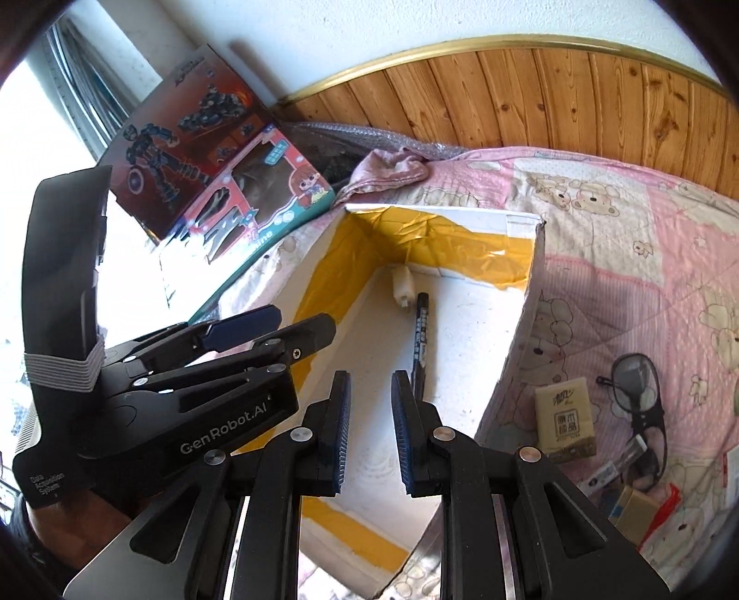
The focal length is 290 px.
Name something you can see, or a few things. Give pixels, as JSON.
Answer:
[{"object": "bed", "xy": [647, 258]}]

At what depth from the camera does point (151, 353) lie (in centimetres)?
11.9

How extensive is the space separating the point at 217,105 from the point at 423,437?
0.77 meters

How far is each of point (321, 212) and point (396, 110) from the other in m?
0.26

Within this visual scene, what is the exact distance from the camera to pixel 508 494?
61 mm

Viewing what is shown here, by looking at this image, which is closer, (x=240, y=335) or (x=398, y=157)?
(x=240, y=335)

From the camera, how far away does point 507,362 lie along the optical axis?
0.15m

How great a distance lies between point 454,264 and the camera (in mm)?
323

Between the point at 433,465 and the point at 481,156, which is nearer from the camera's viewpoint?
the point at 433,465

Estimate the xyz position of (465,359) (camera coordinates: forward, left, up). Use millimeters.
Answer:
(287, -107, -57)

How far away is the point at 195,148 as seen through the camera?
0.54 metres

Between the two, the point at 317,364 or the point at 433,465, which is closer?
the point at 433,465

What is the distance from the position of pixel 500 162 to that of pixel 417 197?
0.17 meters

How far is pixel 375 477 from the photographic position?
0.26m

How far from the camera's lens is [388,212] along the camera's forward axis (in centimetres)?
29.5

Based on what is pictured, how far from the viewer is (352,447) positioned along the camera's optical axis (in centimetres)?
28.8

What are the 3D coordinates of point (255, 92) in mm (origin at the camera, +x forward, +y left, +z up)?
(560, 294, 573)

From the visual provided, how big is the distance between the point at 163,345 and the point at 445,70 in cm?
53.7
